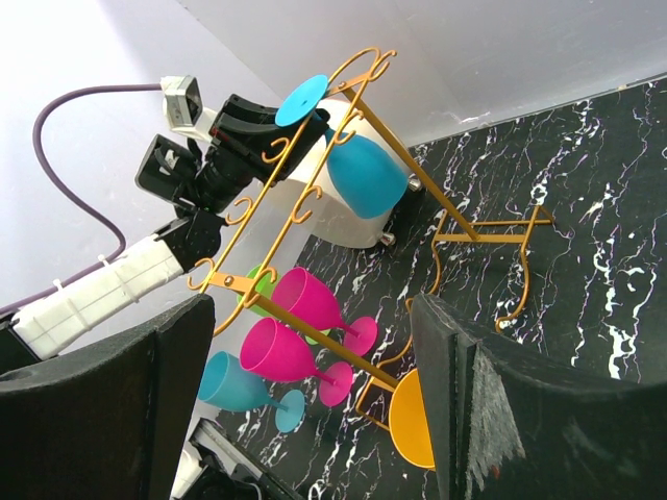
| which nearer pixel (416, 17) or pixel (239, 190) | Pixel (239, 190) |
| sensor-to-pixel (462, 390) distance | 9.5 cm |
| real distance pixel (388, 392) to pixel (581, 19) | 58.9 cm |
| sensor-to-pixel (388, 392) distance | 58.7 cm |
| d(pixel (416, 17), pixel (462, 390)) | 72.7 cm |
| pixel (170, 350) distance from viewpoint | 10.5 cm |
| sensor-to-pixel (581, 19) distance | 56.4 cm |
